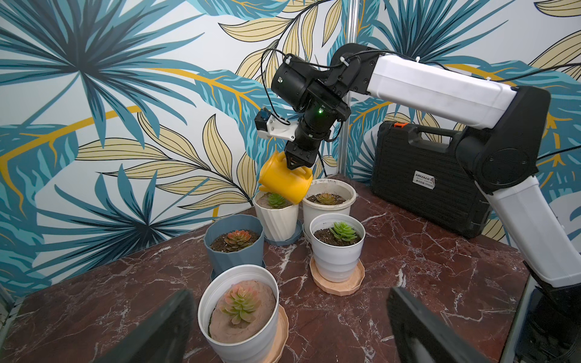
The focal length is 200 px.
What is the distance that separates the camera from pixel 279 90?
0.359 m

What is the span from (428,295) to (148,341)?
57.2cm

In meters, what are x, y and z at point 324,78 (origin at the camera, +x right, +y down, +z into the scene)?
(0.055, -0.155, 0.328)

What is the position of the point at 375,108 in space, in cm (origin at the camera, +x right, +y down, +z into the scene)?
(37.3, -29.4, 88.9)

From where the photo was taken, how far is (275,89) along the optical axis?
36.2 centimetres

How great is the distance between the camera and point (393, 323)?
0.090 meters

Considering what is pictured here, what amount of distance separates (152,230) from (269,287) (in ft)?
1.590

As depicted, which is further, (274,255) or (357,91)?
(274,255)

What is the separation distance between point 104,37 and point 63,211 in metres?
0.407

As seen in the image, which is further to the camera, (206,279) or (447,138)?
(447,138)

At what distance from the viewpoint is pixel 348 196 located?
62.3 centimetres

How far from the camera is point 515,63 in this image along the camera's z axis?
54.2cm

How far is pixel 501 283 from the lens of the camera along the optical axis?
1.594ft

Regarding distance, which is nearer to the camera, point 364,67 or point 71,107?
point 364,67

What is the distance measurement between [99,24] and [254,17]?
0.406 metres

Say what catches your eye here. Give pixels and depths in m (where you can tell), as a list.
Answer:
- small pot [338, 251]: 0.435 m
- ribbed pot [278, 220]: 0.572 m
- wide pot [330, 204]
- yellow watering can [285, 184]: 0.514 m

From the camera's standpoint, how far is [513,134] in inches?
10.81

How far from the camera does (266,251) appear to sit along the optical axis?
1.956 feet
